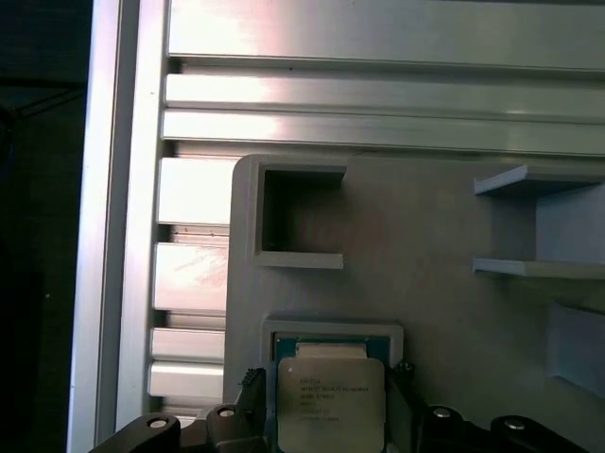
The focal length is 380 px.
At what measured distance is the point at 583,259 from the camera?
0.444 feet

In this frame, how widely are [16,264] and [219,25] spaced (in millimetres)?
1120

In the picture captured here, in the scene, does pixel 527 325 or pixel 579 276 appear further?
pixel 527 325

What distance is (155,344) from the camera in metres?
0.174

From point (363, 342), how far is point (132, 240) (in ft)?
0.374

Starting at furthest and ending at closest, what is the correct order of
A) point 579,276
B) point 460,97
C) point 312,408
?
point 460,97 > point 312,408 > point 579,276

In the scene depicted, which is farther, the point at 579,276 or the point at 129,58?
the point at 129,58

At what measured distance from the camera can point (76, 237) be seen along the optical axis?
99.7 cm

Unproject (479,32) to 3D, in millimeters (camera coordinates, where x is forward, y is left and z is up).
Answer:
(172, -83, 93)

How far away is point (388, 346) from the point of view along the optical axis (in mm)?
152

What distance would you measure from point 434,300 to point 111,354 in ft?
0.495

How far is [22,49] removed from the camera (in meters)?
1.042

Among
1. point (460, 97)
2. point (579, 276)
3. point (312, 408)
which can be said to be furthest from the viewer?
point (460, 97)

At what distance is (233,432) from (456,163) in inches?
5.44

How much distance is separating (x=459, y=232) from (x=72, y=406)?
0.640ft

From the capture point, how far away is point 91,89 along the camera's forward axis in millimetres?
175

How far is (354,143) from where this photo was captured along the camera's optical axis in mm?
173

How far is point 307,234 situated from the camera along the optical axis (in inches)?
6.57

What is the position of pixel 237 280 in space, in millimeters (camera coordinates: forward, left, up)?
(167, 28, -22)

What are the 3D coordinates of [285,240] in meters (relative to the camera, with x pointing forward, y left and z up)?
(0.167, 0.007, -0.004)

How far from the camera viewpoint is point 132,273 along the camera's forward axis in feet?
0.572

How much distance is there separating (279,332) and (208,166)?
0.270 ft
